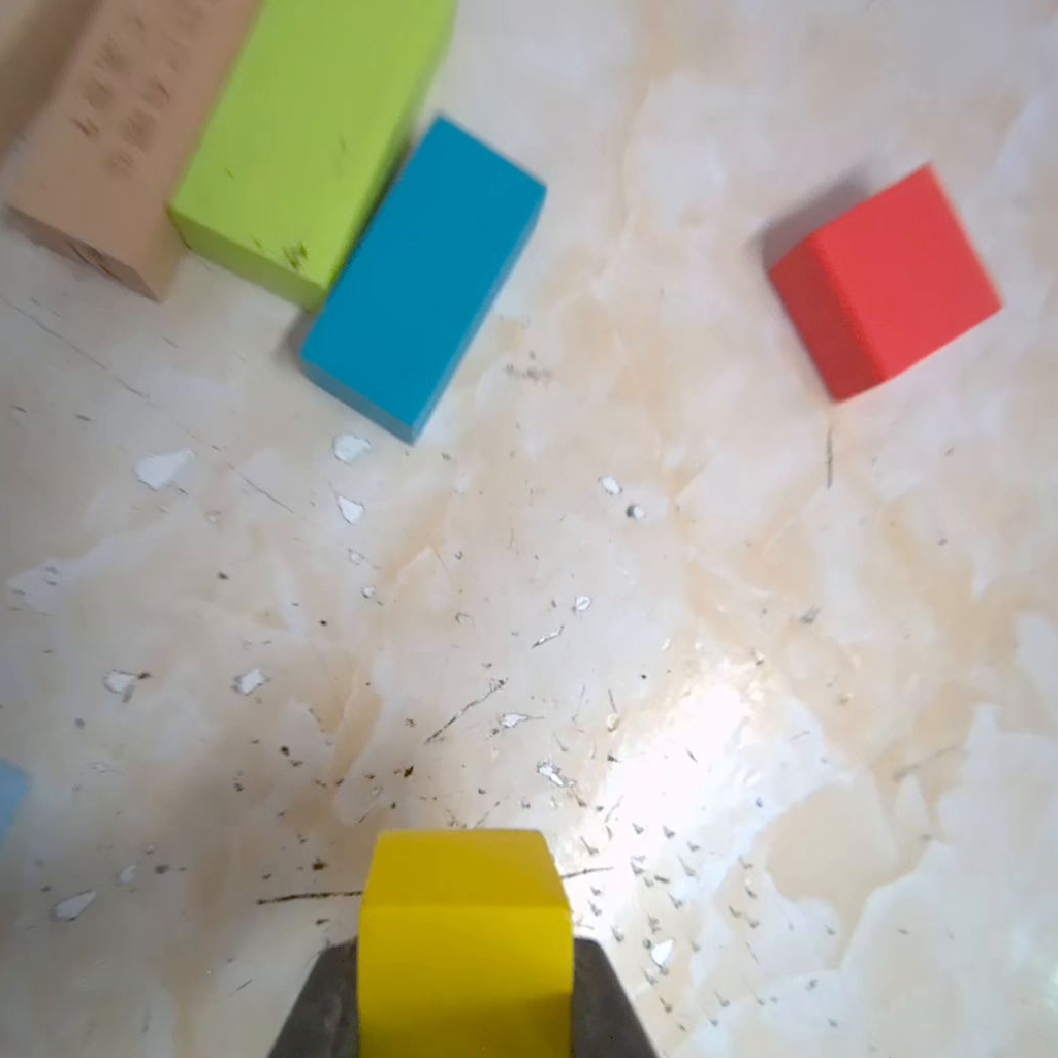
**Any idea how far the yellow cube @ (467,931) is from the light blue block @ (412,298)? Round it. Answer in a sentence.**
The direct distance between the yellow cube @ (467,931) and the light blue block @ (412,298) works out to 10 cm.

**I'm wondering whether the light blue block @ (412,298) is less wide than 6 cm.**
Yes.

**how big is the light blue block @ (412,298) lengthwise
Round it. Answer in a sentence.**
Physically, the light blue block @ (412,298) is about 5 cm in length.

